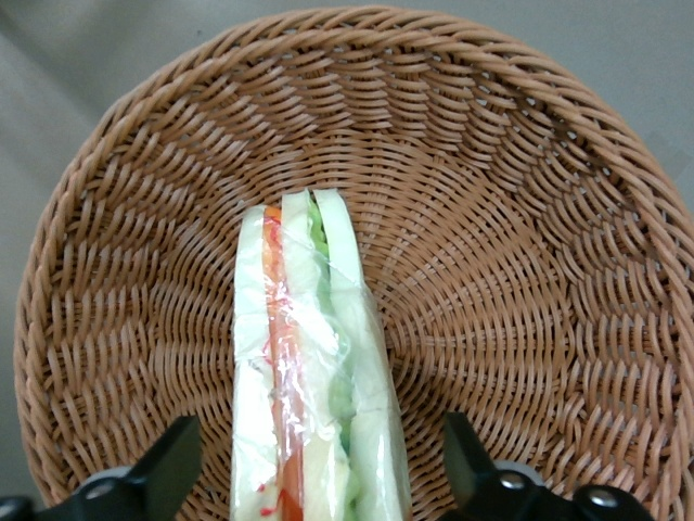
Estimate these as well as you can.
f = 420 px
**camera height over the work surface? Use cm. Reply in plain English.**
The camera is 22.7 centimetres above the work surface.

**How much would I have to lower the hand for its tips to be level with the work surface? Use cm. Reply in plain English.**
The tool tip's height over the work surface is 6.5 centimetres.

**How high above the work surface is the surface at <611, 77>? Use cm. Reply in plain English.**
Measured up from the work surface, the surface at <611, 77> is at 0.0 centimetres.

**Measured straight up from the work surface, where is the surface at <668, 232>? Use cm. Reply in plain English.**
Relative to the work surface, the height of the surface at <668, 232> is 5.7 centimetres.

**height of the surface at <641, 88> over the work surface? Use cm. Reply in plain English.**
Relative to the work surface, the height of the surface at <641, 88> is 0.0 centimetres.

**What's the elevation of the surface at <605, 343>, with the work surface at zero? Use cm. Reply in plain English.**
Measured up from the work surface, the surface at <605, 343> is at 2.7 centimetres.

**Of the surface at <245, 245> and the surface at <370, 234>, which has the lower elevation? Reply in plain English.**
Of the surface at <245, 245> and the surface at <370, 234>, the surface at <370, 234> is lower.

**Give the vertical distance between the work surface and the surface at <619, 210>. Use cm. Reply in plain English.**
Relative to the work surface, the height of the surface at <619, 210> is 5.0 centimetres.

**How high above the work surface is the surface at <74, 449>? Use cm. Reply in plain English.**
Relative to the work surface, the height of the surface at <74, 449> is 4.7 centimetres.

